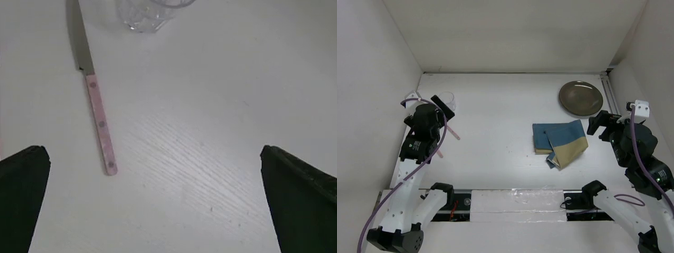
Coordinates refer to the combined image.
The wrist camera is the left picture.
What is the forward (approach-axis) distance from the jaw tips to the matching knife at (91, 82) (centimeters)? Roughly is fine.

about 20 cm

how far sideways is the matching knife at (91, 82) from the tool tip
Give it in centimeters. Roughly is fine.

left 8 cm

